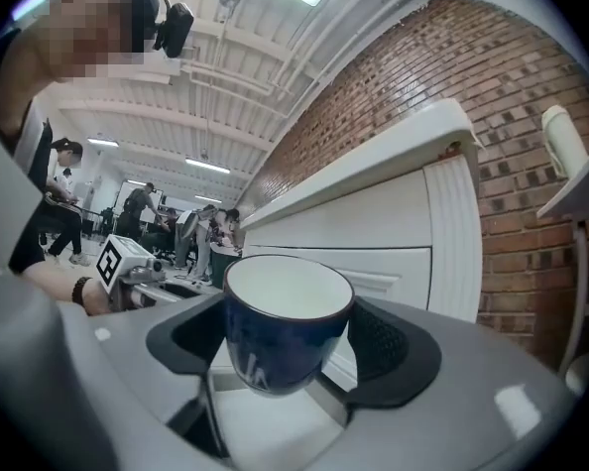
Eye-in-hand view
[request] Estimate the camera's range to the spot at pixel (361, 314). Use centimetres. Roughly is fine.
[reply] The spot at pixel (361, 314) sits about 7 cm away.
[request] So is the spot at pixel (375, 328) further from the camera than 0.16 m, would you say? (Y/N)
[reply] N
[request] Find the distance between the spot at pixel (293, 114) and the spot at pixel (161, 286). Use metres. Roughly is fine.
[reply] They're about 2.63 m apart.
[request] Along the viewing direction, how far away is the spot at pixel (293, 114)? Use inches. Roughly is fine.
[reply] The depth is 75 in.
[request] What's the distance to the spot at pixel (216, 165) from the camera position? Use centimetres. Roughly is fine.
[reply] It's 353 cm away.
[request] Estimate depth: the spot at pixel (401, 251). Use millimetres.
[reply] 159 mm from the camera.
